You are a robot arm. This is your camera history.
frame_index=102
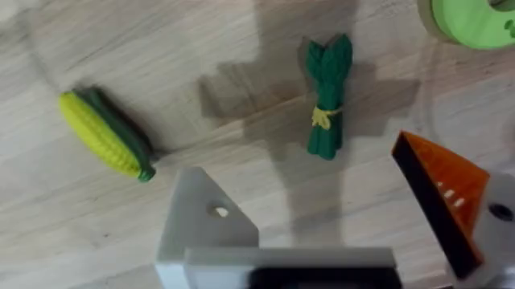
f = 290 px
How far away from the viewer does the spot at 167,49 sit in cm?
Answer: 18.4 centimeters
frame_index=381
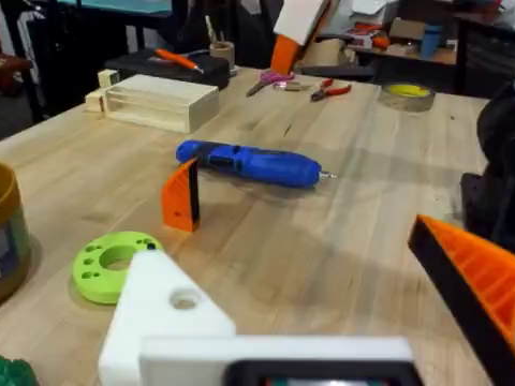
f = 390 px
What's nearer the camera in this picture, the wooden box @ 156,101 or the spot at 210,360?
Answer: the spot at 210,360
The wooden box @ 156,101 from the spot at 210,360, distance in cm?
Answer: 61.8 centimeters
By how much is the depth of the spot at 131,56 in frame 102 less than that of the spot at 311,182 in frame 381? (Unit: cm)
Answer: 33.1 centimeters
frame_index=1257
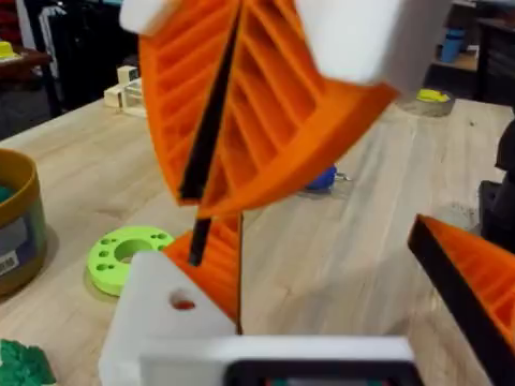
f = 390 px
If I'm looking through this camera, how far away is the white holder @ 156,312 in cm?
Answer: 10.1 centimeters
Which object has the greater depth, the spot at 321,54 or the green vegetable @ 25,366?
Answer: the green vegetable @ 25,366
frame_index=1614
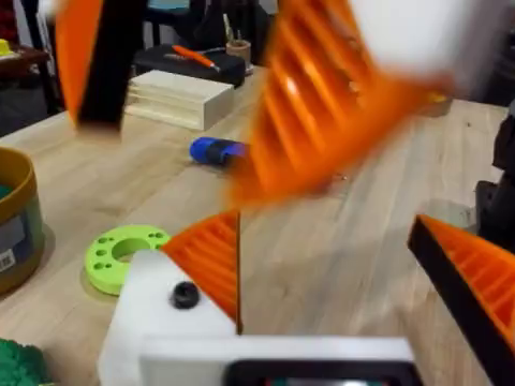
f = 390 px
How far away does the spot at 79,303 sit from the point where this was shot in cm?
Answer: 34.6 centimeters
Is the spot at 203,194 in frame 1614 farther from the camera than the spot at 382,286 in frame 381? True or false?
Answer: true
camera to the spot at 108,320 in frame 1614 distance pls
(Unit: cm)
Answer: 33.4 centimeters
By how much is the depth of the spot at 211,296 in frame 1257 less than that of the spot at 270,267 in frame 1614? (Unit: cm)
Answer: 27.9 centimeters
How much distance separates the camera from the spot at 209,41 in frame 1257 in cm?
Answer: 13.2 centimeters
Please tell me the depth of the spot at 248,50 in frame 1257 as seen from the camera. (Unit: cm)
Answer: 12.0 centimeters
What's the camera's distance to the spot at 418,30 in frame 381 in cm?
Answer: 210.2 centimeters
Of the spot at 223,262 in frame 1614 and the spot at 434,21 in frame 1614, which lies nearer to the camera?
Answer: the spot at 434,21 in frame 1614
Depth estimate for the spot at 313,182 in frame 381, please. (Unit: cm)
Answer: 51.7 centimeters
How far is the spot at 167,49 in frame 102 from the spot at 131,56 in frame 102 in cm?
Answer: 2.3 centimeters
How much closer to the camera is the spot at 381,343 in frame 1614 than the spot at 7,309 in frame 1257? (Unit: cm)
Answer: 25.5 centimeters
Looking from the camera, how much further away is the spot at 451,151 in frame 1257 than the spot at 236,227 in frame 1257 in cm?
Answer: 47.6 centimeters
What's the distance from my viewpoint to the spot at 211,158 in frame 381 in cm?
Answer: 54.3 centimeters
